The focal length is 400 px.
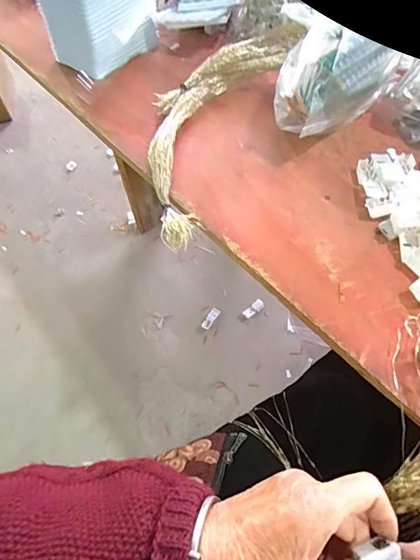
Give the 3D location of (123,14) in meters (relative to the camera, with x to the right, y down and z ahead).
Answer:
(-0.112, -0.343, 0.512)

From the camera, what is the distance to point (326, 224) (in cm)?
38.7

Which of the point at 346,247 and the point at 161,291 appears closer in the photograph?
the point at 346,247

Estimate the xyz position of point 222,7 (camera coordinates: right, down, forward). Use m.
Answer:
(0.018, -0.384, 0.558)

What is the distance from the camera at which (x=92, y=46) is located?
509 mm

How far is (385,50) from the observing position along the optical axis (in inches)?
16.26

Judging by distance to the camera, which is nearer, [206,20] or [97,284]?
[206,20]

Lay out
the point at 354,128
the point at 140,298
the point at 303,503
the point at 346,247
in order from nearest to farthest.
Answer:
the point at 303,503 → the point at 346,247 → the point at 354,128 → the point at 140,298

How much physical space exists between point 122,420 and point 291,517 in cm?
68.3

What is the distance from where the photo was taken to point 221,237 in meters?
0.382

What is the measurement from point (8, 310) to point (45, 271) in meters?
0.132

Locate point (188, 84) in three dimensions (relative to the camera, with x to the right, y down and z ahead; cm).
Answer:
(-2.6, -24.2, 49.1)

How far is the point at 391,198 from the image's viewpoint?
1.257 ft

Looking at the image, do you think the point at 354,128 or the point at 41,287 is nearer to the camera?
the point at 354,128

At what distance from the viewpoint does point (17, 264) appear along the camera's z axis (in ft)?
3.523

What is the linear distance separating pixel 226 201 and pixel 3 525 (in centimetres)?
31.7

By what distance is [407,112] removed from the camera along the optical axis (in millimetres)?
449

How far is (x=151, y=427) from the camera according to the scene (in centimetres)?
83.3

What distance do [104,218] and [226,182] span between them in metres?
0.794

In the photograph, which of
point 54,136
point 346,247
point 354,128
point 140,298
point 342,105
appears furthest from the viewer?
point 54,136

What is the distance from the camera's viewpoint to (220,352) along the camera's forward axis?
899 mm

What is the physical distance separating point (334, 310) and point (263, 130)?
9.76 inches

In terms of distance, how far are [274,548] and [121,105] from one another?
488 millimetres
